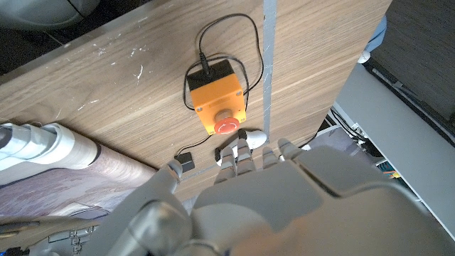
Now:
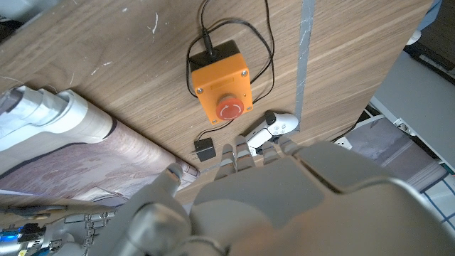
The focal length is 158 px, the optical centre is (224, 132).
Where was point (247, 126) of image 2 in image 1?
[223, 142]
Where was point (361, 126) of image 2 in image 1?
[322, 134]
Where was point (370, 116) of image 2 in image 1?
[329, 126]
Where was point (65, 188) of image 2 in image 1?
[41, 206]
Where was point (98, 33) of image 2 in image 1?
[87, 80]
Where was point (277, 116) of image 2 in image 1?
[247, 133]
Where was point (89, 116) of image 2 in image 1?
[77, 147]
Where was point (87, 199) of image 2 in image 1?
[63, 214]
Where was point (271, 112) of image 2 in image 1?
[242, 130]
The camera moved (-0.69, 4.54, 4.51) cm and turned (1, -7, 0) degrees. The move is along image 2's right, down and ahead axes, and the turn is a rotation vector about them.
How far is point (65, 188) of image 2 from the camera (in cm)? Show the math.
In image 1: (41, 206)
Lens distortion: small, but non-square pixels can throw off triangulation
Depth by eye: about 37.7 cm
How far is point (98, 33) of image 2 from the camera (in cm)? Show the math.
In image 1: (87, 80)
Lens distortion: small, but non-square pixels can throw off triangulation
Depth by eye: about 17.9 cm
